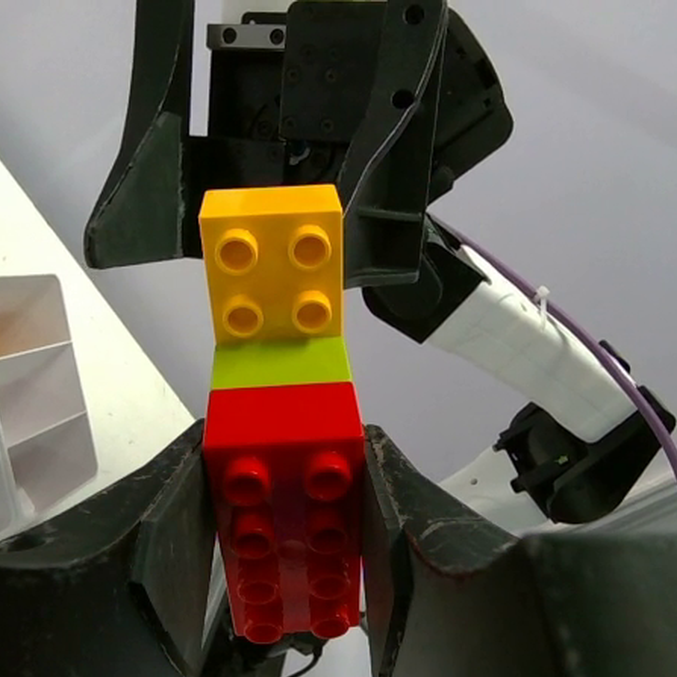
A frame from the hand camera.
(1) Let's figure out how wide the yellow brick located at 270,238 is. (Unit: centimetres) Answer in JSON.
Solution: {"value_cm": 3.0}
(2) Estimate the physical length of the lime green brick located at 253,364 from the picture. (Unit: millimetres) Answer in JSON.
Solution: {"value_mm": 31}
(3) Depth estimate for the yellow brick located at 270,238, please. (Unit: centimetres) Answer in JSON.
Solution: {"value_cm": 13.1}
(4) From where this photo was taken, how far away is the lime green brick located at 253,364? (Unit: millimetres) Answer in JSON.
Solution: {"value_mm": 138}
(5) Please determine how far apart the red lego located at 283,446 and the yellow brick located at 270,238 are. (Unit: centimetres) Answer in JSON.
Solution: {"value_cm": 4.6}
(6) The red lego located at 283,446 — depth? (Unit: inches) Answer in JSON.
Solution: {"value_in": 4.7}
